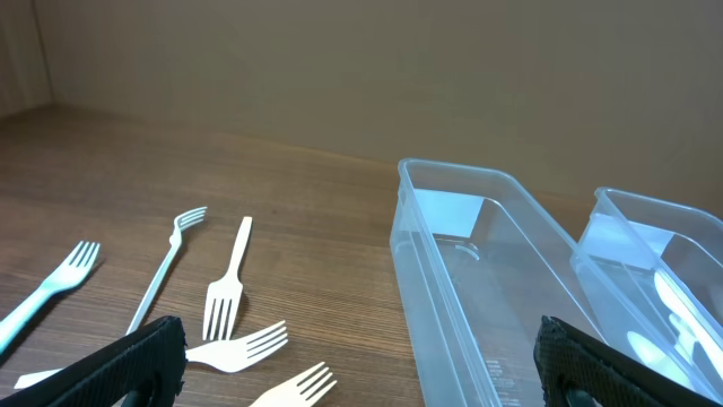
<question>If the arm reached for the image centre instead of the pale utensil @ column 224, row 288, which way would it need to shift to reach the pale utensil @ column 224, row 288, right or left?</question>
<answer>left</answer>
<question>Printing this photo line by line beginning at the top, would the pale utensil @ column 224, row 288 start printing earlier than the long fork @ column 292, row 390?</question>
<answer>yes</answer>
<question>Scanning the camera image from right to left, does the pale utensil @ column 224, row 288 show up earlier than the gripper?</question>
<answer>no</answer>
